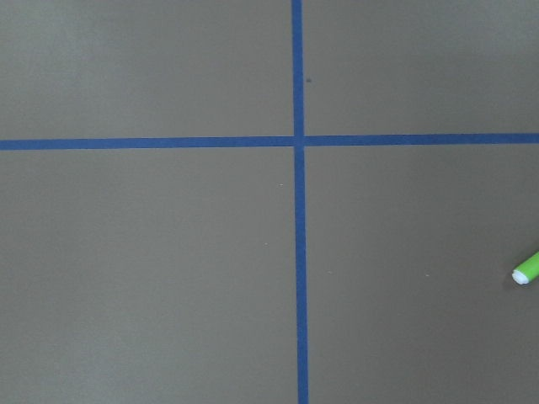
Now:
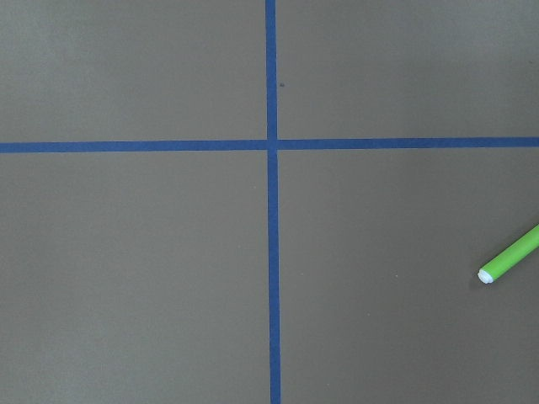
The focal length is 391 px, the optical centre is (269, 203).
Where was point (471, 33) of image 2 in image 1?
[506, 24]
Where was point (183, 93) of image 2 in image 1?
[209, 89]
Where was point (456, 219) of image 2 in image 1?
[489, 217]
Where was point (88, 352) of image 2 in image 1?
[116, 347]
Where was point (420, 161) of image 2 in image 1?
[452, 157]
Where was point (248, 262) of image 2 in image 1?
[275, 259]
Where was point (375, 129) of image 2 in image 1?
[405, 124]
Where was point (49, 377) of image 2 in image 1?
[78, 371]
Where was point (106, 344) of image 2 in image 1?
[134, 340]
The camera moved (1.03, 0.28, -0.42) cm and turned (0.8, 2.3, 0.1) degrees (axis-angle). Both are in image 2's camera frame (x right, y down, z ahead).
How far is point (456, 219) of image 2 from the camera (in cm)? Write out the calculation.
Match in image 1: (489, 217)
Lens distortion: small
Without the rotation = (489, 217) rotated by (-0.8, -2.3, -0.1) degrees = (469, 222)
Disparity in x = 469 - 456 = 13 px
Pixels from centre = 469 - 269 = 200 px
Depth = (focal length * move right - pixels from centre * move ahead) / disparity = (391 * 1.03 - 200 * (-0.42)) / 13 = (402.73 - (-84)) / 13 = 486.73 / 13 = 37.4 cm
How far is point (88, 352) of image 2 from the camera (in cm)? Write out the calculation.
Match in image 1: (116, 347)
Lens distortion: small
Without the rotation = (116, 347) rotated by (-0.8, -2.3, -0.1) degrees = (97, 356)
Disparity in x = 97 - 88 = 9 px, too small to triangulate
Estimated depth ~ 37.8 cm
